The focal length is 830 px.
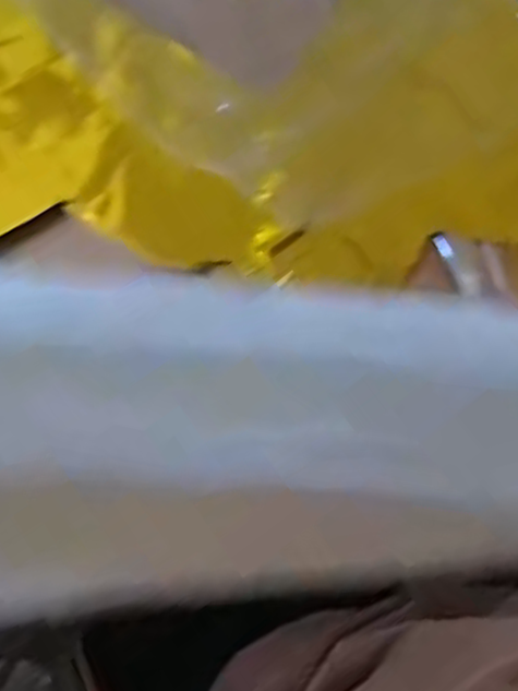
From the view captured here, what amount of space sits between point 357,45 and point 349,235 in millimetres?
119

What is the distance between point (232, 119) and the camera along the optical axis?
0.42 m

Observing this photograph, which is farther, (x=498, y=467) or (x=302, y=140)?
(x=302, y=140)

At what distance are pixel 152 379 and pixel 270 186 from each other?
13.14 inches

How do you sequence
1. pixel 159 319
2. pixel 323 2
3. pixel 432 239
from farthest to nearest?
pixel 323 2
pixel 432 239
pixel 159 319

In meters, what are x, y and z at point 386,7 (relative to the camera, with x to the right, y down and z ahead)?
(0.073, -0.194, 0.468)

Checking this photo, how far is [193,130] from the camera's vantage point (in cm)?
42.0

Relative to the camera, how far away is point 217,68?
1.452 feet

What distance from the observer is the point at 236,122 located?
16.73 inches

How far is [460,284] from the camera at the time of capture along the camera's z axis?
1.292 feet

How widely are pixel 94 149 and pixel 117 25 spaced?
0.289ft

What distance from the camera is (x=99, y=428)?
94 millimetres

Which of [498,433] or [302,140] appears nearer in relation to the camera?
[498,433]

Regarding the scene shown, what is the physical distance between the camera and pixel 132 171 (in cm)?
41.1

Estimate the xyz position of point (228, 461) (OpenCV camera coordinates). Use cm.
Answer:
(-0.4, 1.3, 9.5)

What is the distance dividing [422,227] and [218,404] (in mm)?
335

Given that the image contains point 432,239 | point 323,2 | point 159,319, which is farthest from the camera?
point 323,2

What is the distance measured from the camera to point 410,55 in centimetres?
44.1

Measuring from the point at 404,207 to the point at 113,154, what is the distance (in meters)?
0.15

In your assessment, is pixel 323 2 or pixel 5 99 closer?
pixel 5 99

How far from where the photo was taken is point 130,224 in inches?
15.87

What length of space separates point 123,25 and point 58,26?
1.44 inches

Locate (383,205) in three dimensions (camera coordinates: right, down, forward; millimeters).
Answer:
(63, -71, 416)
